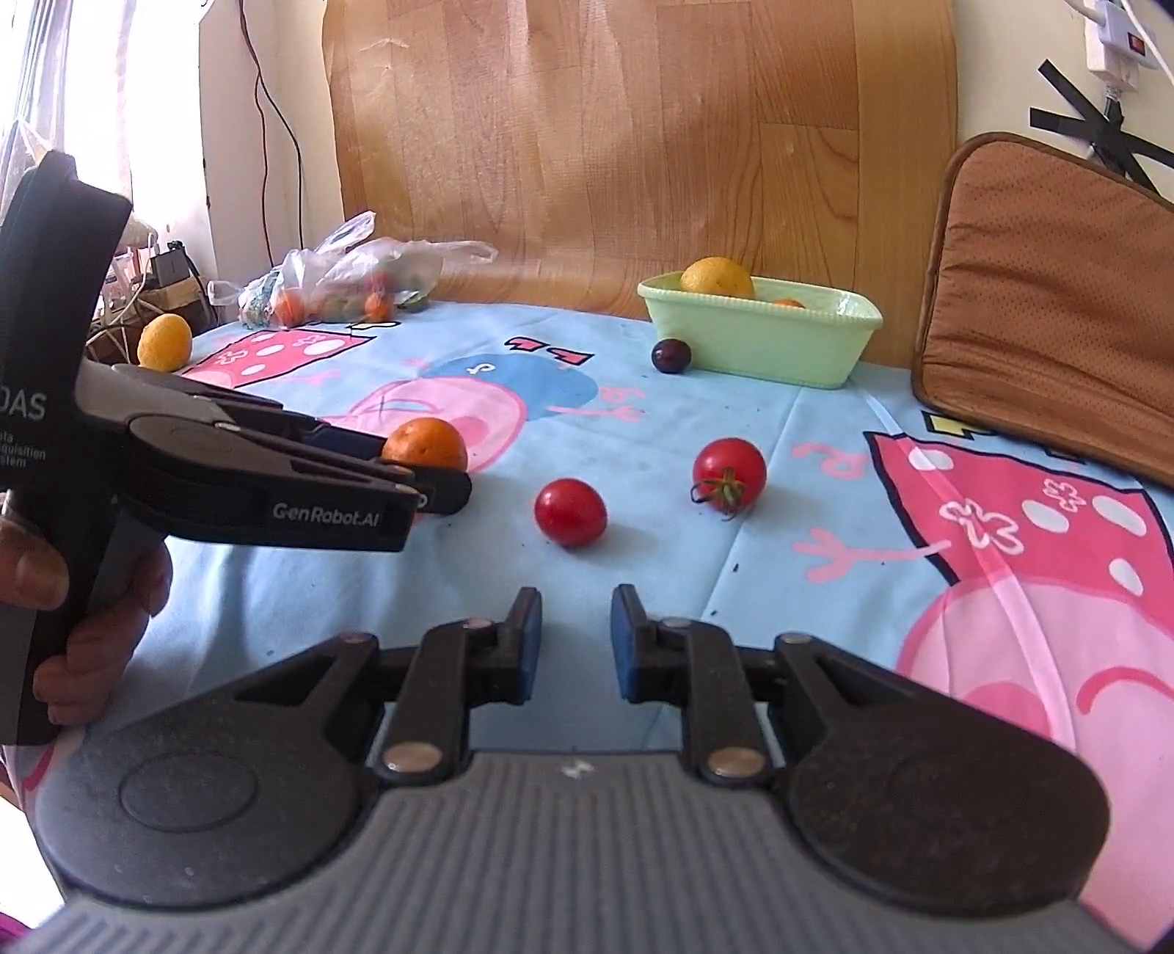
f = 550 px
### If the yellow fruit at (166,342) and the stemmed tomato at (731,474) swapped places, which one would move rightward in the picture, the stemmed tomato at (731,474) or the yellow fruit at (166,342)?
The yellow fruit.

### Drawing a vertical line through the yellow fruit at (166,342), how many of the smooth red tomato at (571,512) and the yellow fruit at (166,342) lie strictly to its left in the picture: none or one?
None.

